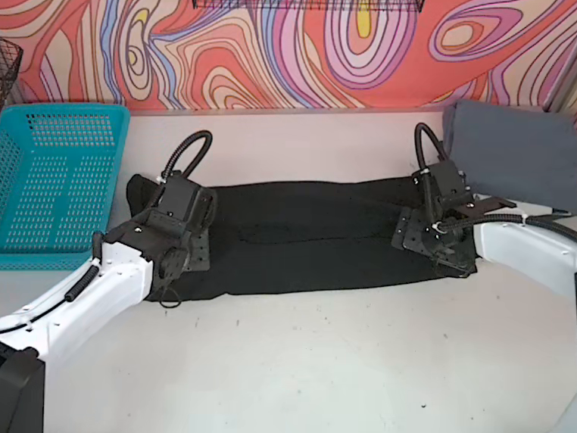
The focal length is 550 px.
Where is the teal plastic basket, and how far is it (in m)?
(38, 186), 1.112 m
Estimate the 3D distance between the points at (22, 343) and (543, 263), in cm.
51.2
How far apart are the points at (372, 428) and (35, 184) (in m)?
0.77
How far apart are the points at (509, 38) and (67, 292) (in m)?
1.01
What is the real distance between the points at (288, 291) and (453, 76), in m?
0.62
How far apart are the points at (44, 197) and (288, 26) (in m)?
0.59
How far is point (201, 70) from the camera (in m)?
1.21
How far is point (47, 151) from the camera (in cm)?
116.2
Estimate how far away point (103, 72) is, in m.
1.20
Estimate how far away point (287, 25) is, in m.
1.13
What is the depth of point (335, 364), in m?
0.89
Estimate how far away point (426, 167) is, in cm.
78.4
